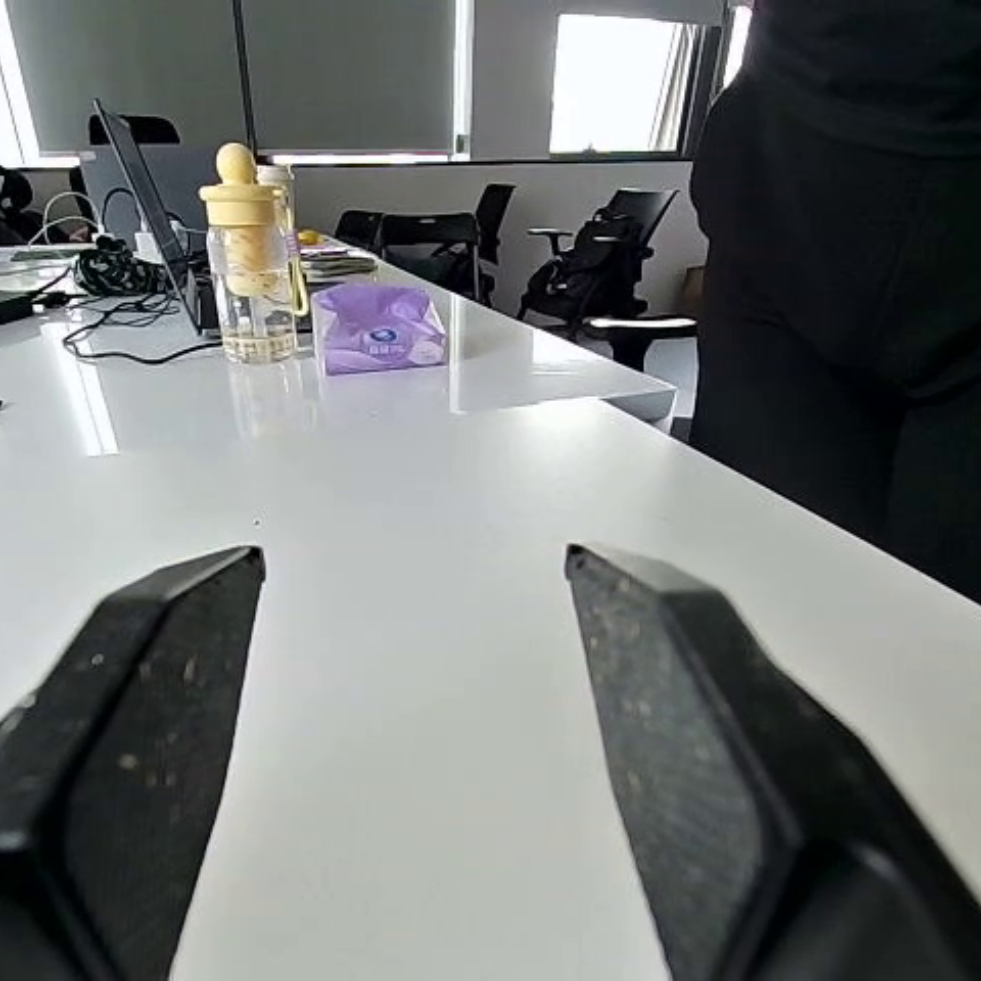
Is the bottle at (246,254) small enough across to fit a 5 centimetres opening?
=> nope
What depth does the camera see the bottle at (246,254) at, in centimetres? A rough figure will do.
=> approximately 58 centimetres
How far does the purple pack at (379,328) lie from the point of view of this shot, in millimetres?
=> approximately 585 millimetres
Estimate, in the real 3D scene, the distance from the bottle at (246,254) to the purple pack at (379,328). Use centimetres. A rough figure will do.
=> approximately 14 centimetres
